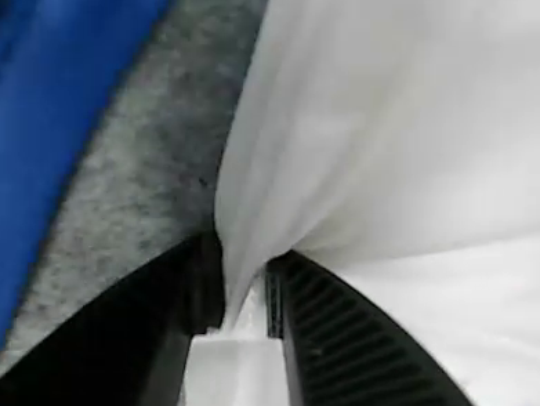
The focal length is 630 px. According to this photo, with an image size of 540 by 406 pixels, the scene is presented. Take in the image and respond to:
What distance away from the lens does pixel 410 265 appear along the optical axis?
0.485 feet

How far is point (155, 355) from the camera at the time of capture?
0.096 metres

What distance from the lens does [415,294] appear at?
149mm

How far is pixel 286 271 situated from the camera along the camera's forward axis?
0.394 ft

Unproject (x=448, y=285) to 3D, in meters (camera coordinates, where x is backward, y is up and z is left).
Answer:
(-0.150, -0.019, -0.041)

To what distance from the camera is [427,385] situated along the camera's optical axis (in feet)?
0.296

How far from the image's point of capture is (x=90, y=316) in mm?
103

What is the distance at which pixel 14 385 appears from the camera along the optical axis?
0.088 meters

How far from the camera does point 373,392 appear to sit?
0.088 meters

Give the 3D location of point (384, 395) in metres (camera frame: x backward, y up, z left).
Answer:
(-0.088, -0.026, -0.015)

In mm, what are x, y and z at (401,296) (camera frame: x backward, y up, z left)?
(-149, -21, -30)

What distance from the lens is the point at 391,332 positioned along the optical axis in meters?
0.101
